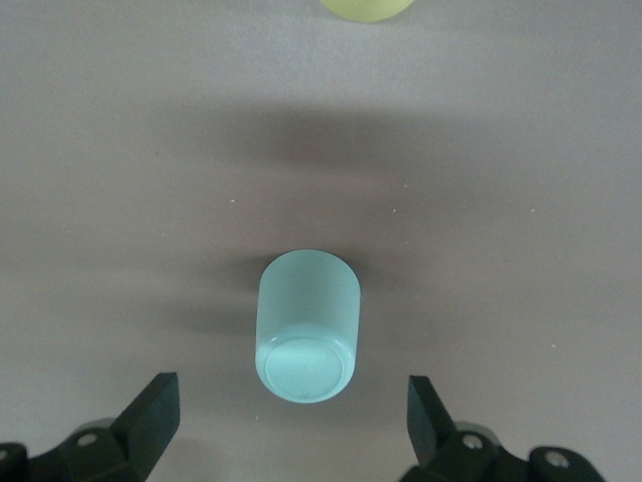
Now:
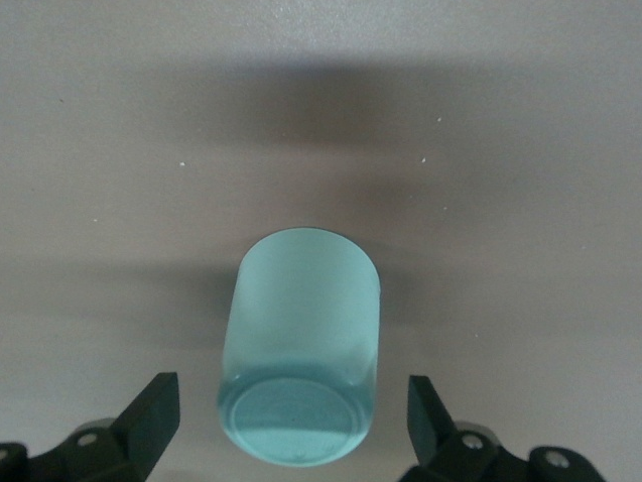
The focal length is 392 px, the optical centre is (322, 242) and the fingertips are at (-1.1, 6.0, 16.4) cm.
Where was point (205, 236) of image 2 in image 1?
[233, 252]
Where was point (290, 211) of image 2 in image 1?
[298, 234]
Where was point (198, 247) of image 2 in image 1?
[227, 260]
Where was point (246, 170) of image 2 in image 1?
[264, 196]
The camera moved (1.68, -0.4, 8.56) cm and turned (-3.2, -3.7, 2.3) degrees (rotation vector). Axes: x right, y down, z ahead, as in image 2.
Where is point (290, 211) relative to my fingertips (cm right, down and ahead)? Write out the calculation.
In image 1: (298, 234)
Lens distortion: small
With the camera's turn undone = (298, 234) rotated by (3.2, 3.7, -2.3) degrees = (323, 213)
Parallax in x = 323 − 290 = 33 px
Pixels from centre = 323 − 322 = 1 px
Depth = (focal length × move right − pixels from centre × move ahead) ÷ parallax = (392 × 1.68 − 1 × 8.56) ÷ 33 = (658.56 − 8.56) ÷ 33 = 650 ÷ 33 = 19.7 cm
Right of the camera = (x − centre x) × depth ÷ focal length = (290 − 322) × 19.7 ÷ 392 = -1.6 cm
Down from the camera = (y − centre y) × depth ÷ focal length = (211 − 242) × 19.7 ÷ 392 = -1.6 cm
Offset = (right, down, depth) − fingertips = (-1.6, -1.6, 19.7) − (-1.1, 6.0, 16.4) = (-0.5, -7.6, 3.3) cm
Is that point where the fingertips would close? no
